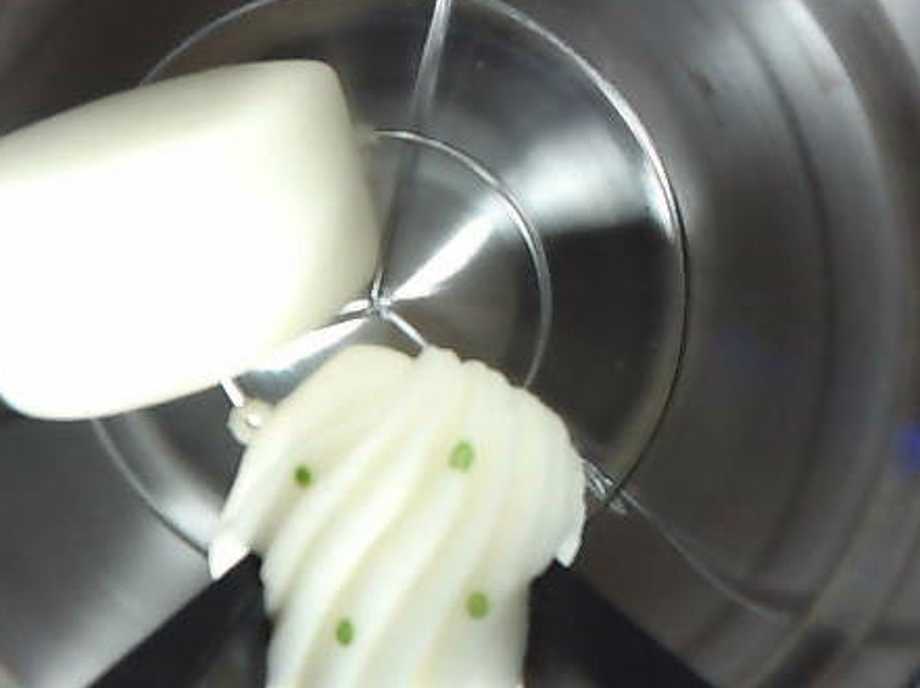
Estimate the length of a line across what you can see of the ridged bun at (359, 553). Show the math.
Real span ≈ 3.8 cm
Opposite edges: (222, 514), (529, 603)
Span in the image = sqrt((529 - 222)^2 + (603 - 514)^2) = 320 px
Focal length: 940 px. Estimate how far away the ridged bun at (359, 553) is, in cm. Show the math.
Depth = focal length * real span / span in the image = 940 * 3.8 / 320 = 11.2 cm
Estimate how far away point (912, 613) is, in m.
0.122
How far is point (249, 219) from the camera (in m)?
0.116
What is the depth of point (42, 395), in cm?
12.7
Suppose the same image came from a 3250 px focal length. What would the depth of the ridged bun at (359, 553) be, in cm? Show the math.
Depth = focal length * real span / span in the image = 3250 * 3.8 / 320 = 38.6 cm
